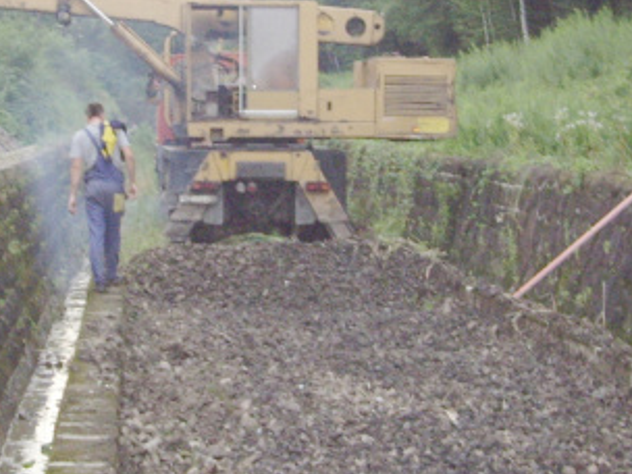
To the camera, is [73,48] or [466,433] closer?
[466,433]

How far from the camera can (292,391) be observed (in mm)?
7874

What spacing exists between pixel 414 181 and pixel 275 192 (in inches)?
72.1

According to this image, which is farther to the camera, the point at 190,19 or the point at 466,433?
the point at 190,19

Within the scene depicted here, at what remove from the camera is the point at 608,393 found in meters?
7.59

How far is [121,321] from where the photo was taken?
984 centimetres

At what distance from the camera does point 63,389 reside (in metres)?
8.10

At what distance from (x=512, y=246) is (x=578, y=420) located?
4.17 metres

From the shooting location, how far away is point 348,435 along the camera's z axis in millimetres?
6912

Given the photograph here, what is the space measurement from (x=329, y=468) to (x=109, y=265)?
5.74 meters

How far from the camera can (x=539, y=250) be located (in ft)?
34.5

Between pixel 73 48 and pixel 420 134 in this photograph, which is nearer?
pixel 420 134

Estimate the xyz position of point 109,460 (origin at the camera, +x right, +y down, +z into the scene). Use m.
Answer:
(-1.03, 1.10, 6.14)

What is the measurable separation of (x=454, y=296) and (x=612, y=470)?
5.17m

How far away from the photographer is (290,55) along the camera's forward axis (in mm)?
14749

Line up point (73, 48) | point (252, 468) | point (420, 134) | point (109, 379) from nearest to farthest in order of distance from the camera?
point (252, 468), point (109, 379), point (420, 134), point (73, 48)

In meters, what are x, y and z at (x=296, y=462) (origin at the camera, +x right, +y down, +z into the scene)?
(-0.11, 1.15, 6.45)

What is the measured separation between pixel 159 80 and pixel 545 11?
29.5 metres

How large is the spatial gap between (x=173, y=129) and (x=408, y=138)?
10.5 feet

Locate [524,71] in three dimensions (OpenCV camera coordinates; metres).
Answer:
(3.82, -3.04, 22.43)

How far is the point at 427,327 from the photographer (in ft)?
33.1

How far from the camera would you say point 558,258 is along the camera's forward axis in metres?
9.53

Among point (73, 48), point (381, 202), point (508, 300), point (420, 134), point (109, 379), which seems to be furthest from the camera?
point (73, 48)
